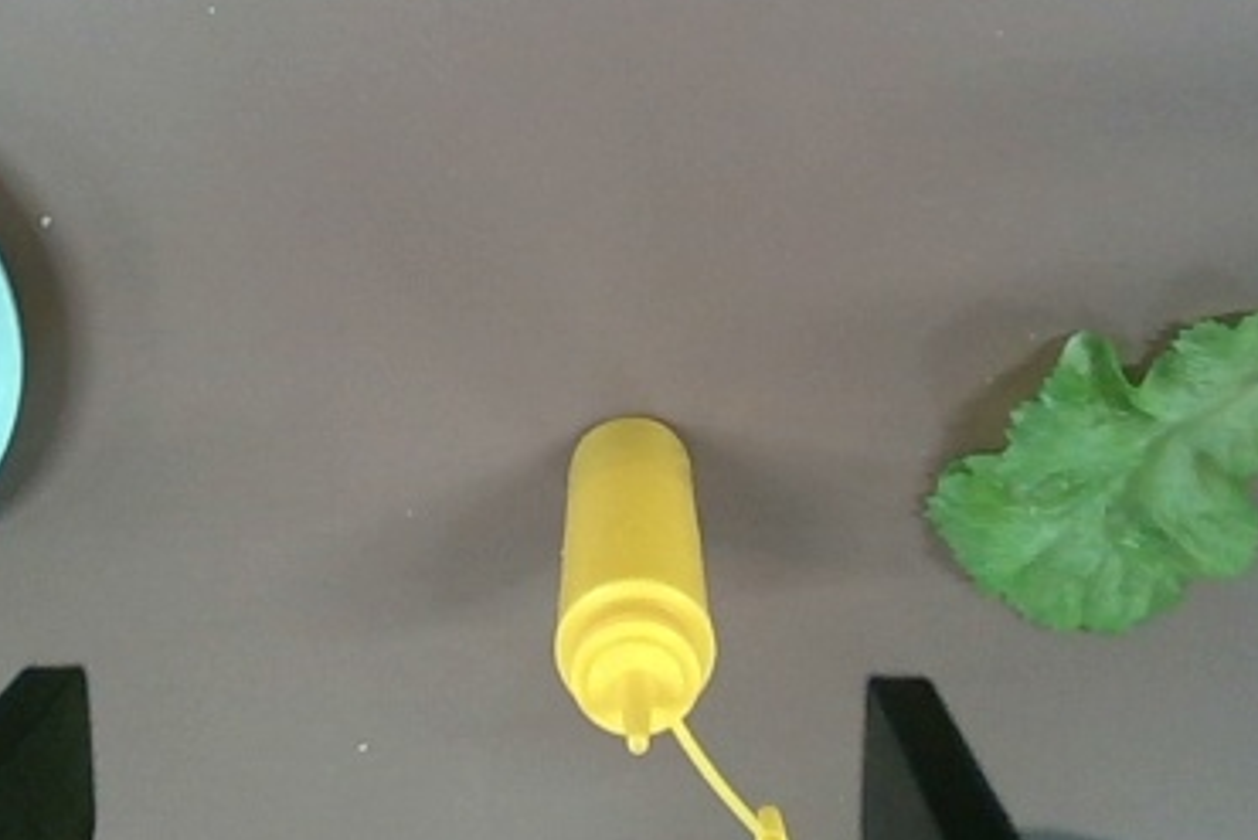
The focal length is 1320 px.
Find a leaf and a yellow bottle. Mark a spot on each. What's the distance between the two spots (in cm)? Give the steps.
Leaf: at (1116, 494), depth ≈ 50.7 cm
Yellow bottle: at (630, 644), depth ≈ 37.4 cm
Offset across the image ≈ 19.4 cm
Depth offset = 50.7 - 37.4 = 13.3 cm
Straight-line distance = √(offset across the image² + depth offset²) = √(19.4² + 13.3²) = 23.5 cm
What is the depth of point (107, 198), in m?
0.497
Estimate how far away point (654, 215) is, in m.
0.493
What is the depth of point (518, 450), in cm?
51.9
